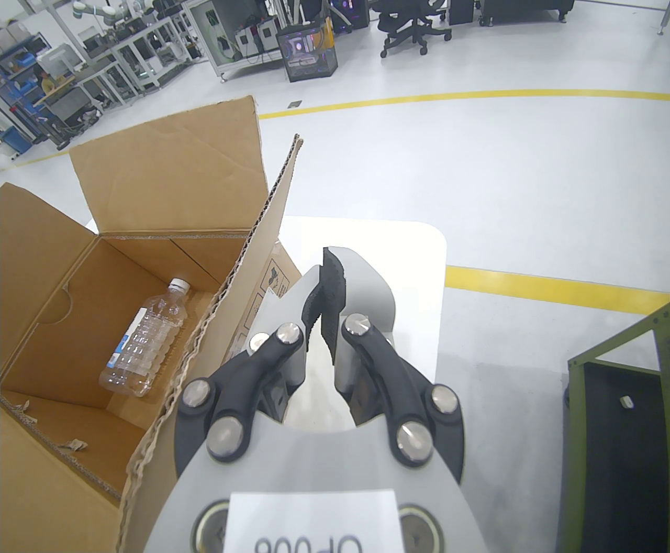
I'm trying to tell which is farther from the camera, pixel x=535, y=485 or pixel x=421, y=221.
pixel x=421, y=221
Tell me how far it is between pixel x=479, y=510 and pixel x=535, y=485. Roughly is fine.
167 millimetres
What's the depth of pixel x=281, y=134 in this frame? Roughly is fine.
1942 millimetres
the depth at pixel x=479, y=510? Roughly is fine.
608 millimetres
Estimate the camera's range to pixel x=203, y=417. Roughly is fine.
65 millimetres
Kindly provide the distance between pixel x=203, y=417 and pixel x=428, y=339. Roughly is fine.
299 millimetres
camera to pixel x=428, y=339 distance pls
Roughly is fine.
311 millimetres
